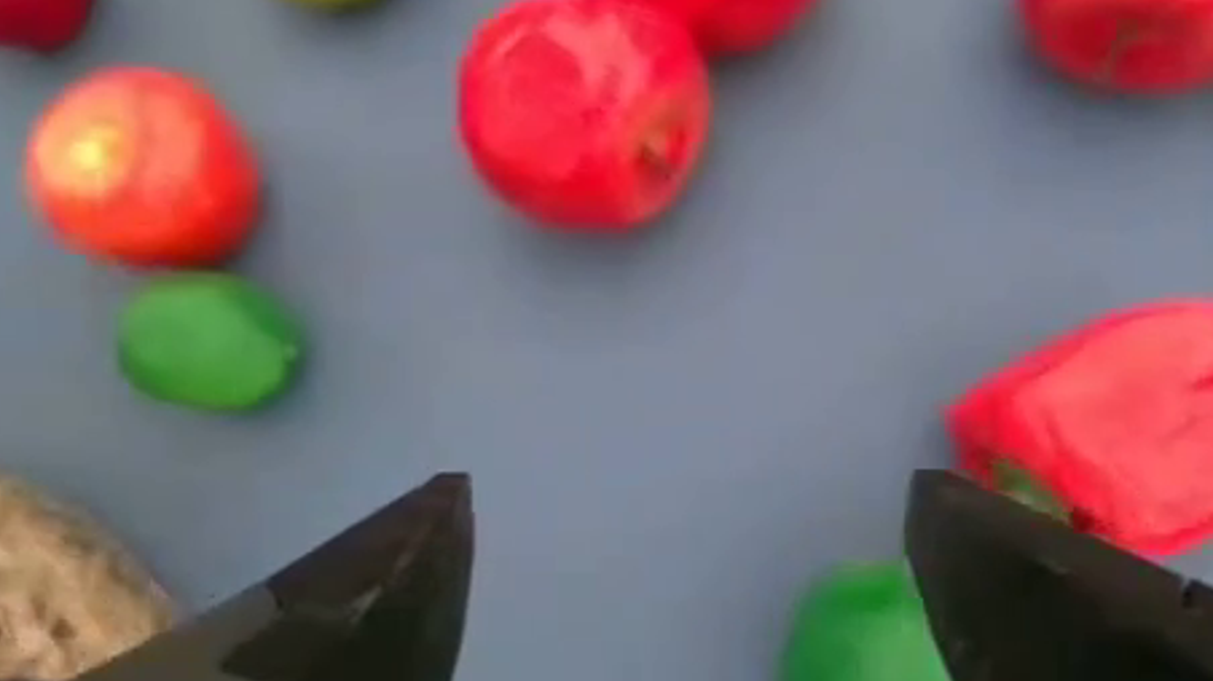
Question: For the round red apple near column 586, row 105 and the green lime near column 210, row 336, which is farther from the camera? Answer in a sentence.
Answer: The green lime is deeper.

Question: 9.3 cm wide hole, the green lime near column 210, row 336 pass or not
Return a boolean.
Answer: true

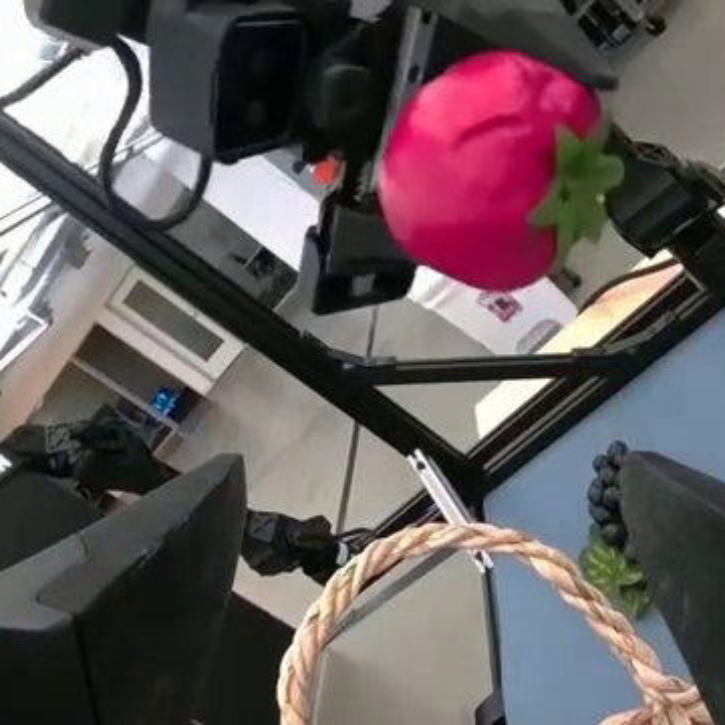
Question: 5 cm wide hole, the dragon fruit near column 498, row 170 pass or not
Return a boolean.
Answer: false

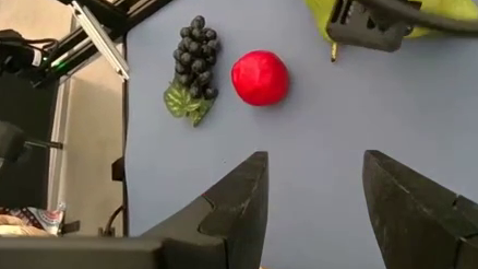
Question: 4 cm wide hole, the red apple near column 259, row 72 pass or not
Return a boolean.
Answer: false

